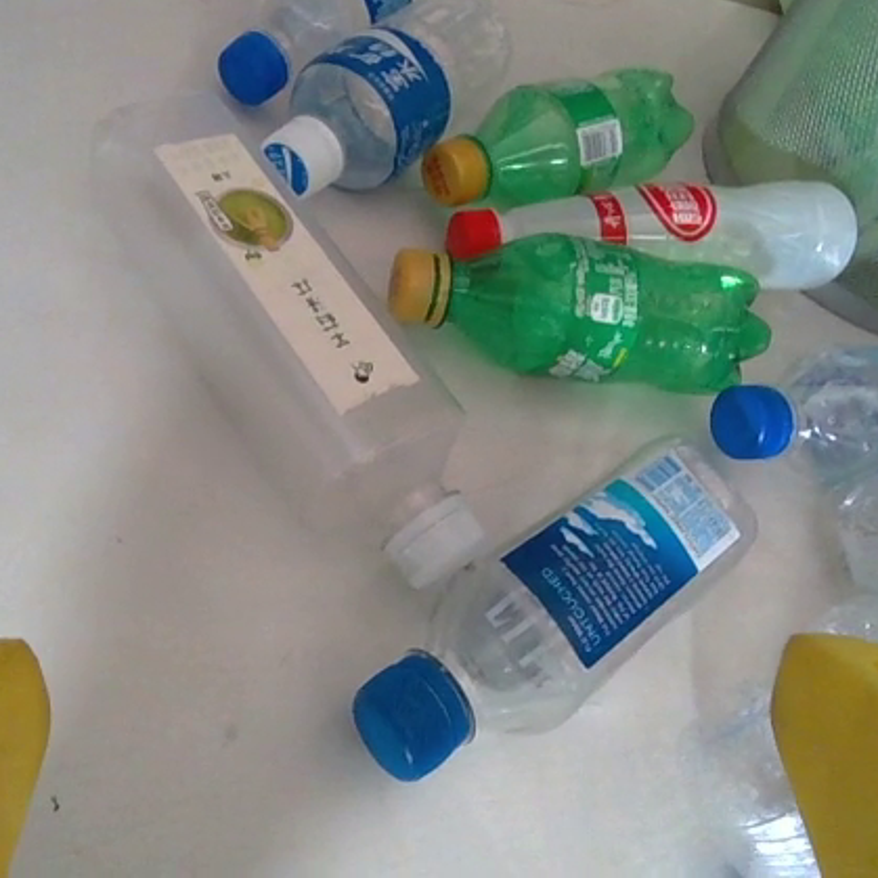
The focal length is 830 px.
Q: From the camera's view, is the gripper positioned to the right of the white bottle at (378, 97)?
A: yes
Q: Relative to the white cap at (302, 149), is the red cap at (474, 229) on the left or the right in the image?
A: right
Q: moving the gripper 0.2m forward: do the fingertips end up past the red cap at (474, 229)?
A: no
